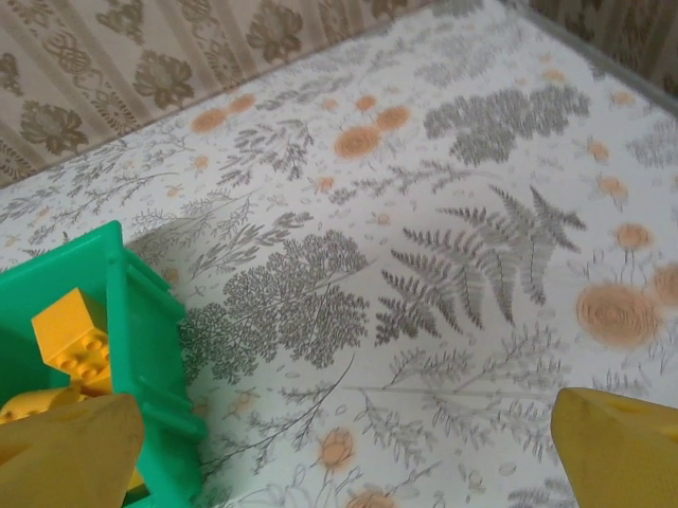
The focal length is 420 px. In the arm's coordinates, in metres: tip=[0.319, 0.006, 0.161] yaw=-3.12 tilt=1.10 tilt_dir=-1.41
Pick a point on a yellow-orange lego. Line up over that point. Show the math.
Yellow-orange lego: pixel (69, 328)
Spot straight below the gripper: (421, 492)
Gap right in the picture ≈ -0.183 m
Gap up in the picture ≈ 0.082 m
Picture right, in the arm's axes = (cos(yaw), sin(yaw)) = (cos(-3.12), sin(-3.12)) = (-1.000, -0.022)
Picture up, in the arm's axes = (-sin(yaw), cos(yaw)) = (0.022, -1.000)
Move = gap right * picture right + gap up * picture up = -0.183 * (-1.000, -0.022) + 0.082 * (0.022, -1.000) = (0.185, -0.078) m
Target = tip + move = (0.319, 0.006) + (0.185, -0.078) = (0.504, -0.072) m
Distance to move = sqrt(0.185^2 + (-0.078)^2) = 0.201 m
Lined up before moving (within 0.02 m)? 0.201 >= 0.02, so no
